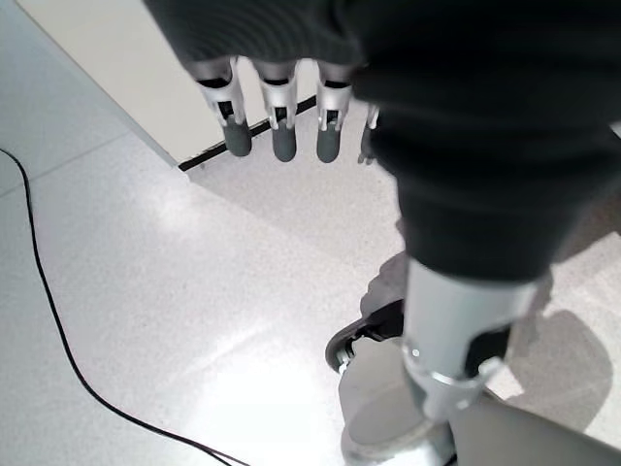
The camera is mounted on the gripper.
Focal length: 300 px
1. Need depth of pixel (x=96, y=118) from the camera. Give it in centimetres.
67.4 cm
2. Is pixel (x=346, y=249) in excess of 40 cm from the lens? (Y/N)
Y
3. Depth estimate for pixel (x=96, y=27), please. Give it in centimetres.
36.5 cm
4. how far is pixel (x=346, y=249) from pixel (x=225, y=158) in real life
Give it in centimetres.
31.5 cm
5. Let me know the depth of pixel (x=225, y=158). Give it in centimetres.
61.6 cm
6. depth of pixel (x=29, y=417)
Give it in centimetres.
53.9 cm
